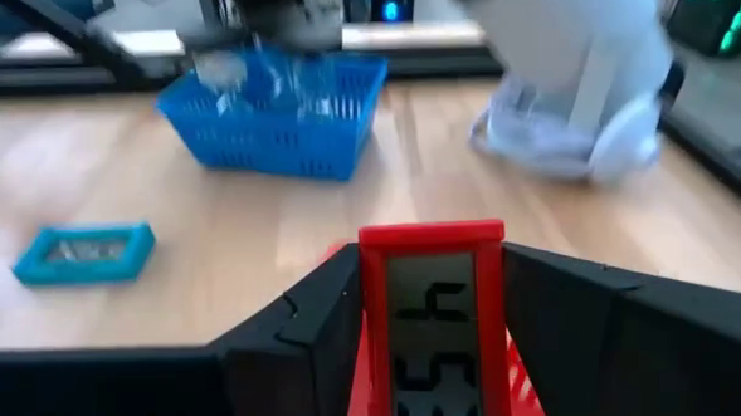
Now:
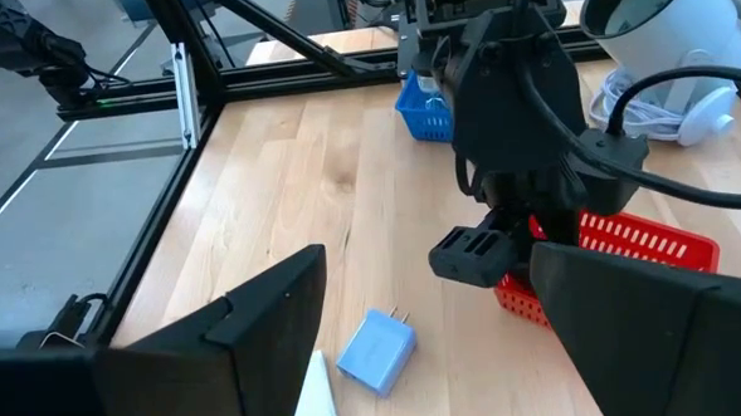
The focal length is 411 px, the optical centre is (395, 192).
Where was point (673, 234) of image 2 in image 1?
hidden
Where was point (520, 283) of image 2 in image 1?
out of view
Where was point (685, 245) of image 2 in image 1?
hidden
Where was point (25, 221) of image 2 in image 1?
out of view
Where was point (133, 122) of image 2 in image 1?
out of view
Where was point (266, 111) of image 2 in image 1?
out of view
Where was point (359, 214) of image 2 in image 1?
[35, 296]
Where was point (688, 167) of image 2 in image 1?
[605, 216]
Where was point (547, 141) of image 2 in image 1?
moved
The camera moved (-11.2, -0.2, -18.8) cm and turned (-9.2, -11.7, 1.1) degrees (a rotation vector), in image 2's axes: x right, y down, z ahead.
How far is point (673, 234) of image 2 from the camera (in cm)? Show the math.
Match in image 1: hidden, so can't triangulate
Depth ≈ 33.1 cm
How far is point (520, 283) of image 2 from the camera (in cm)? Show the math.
Match in image 1: out of view, so can't triangulate
Depth ≈ 32.6 cm
